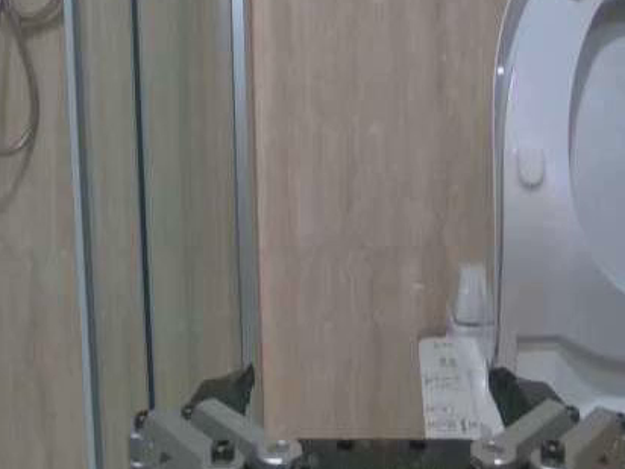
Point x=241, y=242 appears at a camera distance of 1.02 meters.
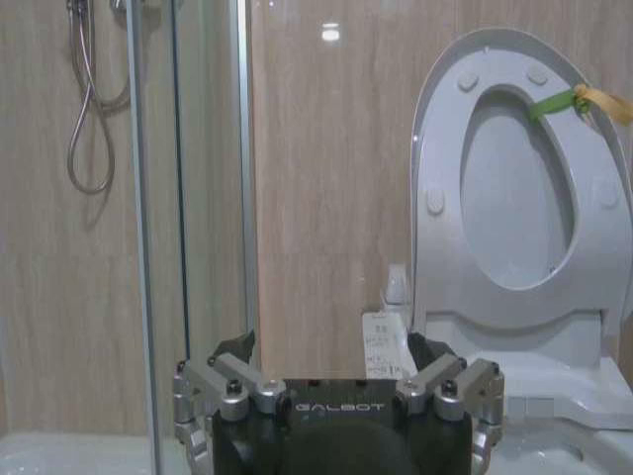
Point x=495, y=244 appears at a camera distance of 0.64 meters.
